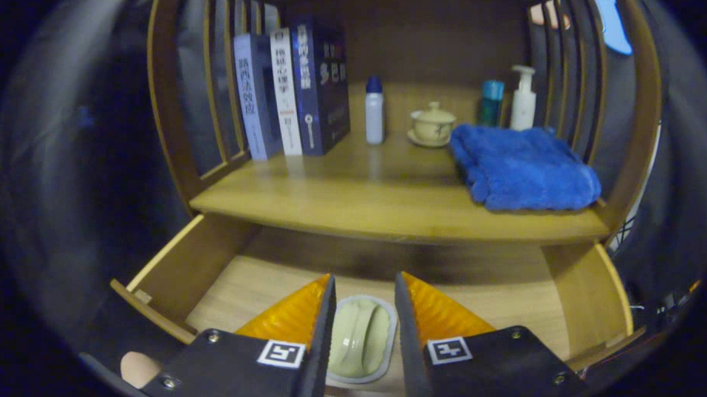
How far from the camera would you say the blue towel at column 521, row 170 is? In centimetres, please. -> 22.6
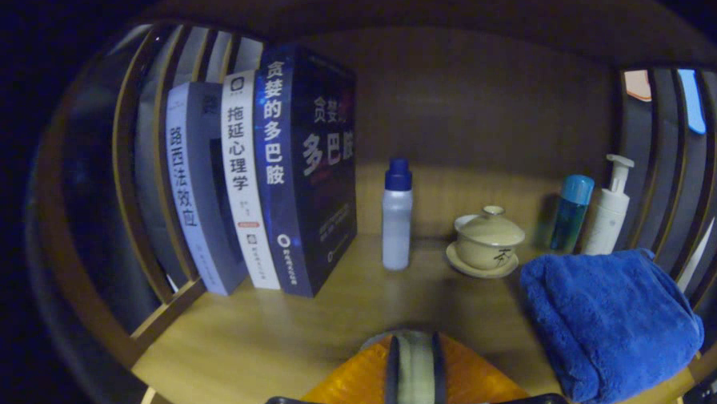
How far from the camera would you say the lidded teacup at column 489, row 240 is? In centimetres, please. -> 23.9
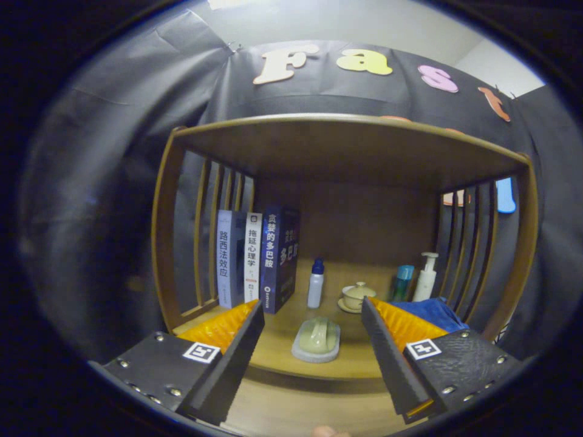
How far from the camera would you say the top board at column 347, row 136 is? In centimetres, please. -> 23.8
